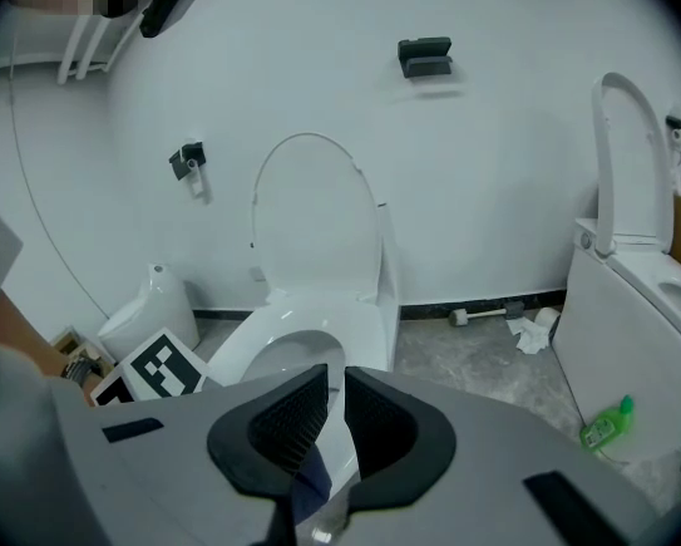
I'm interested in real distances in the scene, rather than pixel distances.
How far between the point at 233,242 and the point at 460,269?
1127mm

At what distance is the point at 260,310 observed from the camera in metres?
0.46

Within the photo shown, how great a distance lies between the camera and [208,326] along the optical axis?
1244 mm

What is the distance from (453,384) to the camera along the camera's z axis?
55.2cm

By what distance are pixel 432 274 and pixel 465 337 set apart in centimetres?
31.5

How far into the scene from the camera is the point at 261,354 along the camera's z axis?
1.259 ft

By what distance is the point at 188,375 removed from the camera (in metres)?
0.12

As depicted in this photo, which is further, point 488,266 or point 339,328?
point 488,266

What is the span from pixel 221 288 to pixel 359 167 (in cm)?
118.8

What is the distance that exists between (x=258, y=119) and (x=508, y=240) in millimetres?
1141

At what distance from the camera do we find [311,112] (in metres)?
0.58

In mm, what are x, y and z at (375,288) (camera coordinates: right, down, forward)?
(81, 35, 433)

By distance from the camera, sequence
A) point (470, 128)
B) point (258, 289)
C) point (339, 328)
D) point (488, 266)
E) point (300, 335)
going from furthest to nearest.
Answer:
1. point (258, 289)
2. point (488, 266)
3. point (470, 128)
4. point (300, 335)
5. point (339, 328)

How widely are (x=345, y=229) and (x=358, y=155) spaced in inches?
15.14

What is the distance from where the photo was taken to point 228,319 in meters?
1.27

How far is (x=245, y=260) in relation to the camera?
3.233ft

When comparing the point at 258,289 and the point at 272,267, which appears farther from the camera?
the point at 258,289

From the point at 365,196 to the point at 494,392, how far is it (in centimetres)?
74.5

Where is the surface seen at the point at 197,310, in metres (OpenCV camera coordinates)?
(-1.198, 0.315, 1.349)

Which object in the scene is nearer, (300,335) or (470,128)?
(300,335)

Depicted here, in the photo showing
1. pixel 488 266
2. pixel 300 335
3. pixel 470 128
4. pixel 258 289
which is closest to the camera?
pixel 300 335

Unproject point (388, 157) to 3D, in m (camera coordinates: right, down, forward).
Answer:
(0.172, -0.414, 0.610)

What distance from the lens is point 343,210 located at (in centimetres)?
42.6
